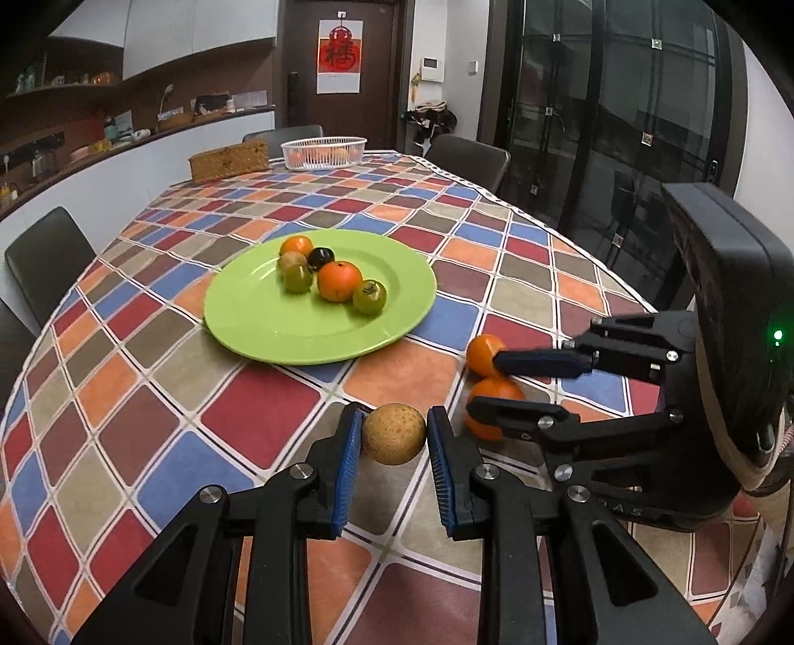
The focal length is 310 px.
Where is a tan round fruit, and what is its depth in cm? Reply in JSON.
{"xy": [392, 433], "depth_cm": 11.4}
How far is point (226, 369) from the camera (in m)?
0.21
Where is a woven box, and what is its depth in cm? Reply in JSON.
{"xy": [235, 160], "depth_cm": 71.1}
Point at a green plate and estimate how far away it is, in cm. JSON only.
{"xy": [266, 323], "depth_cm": 24.2}
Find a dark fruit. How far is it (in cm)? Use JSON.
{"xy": [321, 256], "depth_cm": 29.6}
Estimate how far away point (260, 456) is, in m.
0.16
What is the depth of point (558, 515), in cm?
6.4
